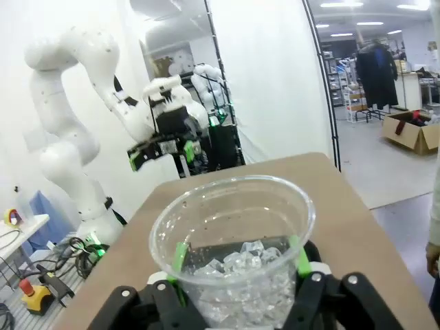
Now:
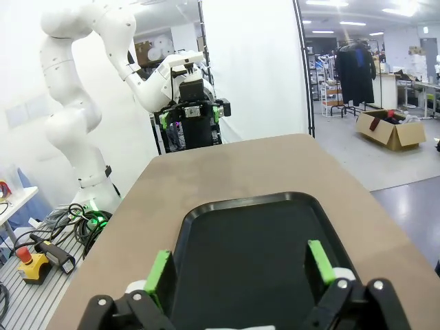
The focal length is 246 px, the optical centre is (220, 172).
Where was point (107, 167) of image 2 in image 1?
[108, 199]
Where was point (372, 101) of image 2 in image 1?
[396, 103]
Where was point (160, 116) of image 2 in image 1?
[131, 155]
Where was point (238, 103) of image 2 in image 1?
[257, 115]
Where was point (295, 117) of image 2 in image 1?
[317, 126]
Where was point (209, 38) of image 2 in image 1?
[222, 50]
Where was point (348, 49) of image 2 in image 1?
[368, 50]
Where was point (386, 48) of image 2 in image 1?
[405, 46]
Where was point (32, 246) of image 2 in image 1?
[38, 276]
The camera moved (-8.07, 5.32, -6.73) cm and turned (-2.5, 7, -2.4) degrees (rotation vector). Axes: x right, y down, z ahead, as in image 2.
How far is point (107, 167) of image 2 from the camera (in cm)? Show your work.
In image 1: (108, 199)
Lens distortion: too large to triangulate
Estimated depth ≈ 75.9 cm
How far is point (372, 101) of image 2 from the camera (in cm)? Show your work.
In image 1: (396, 103)
Lens distortion: too large to triangulate
Estimated depth ≈ 351.5 cm
